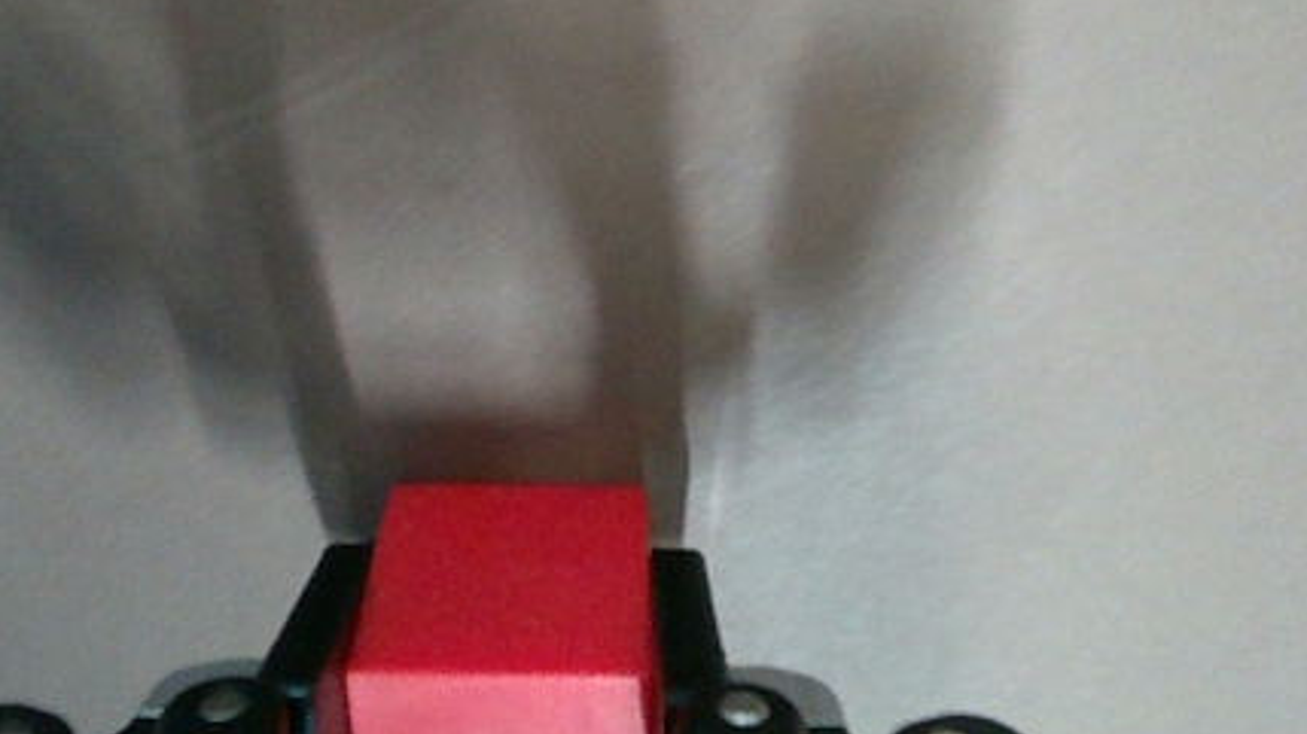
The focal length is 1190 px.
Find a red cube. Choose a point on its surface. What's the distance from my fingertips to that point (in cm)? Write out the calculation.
Where the fingertips would meet: pixel (514, 666), depth: about 16.4 cm
Red cube: pixel (501, 665), depth: about 12.7 cm
Forward = object depth - fingertip depth = 12.7 - 16.4 = -3.7 cm
Right of the fingertips: about 0.1 cm
Down from the fingertips: about -1.4 cm
Straight-line distance = sqrt(forward^2 + right^2 + down^2) = sqrt((-3.7)^2 + 0.1^2 + (-1.4)^2) = 4.0 cm
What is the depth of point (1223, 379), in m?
0.148
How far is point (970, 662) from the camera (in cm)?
17.1
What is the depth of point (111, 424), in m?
0.162
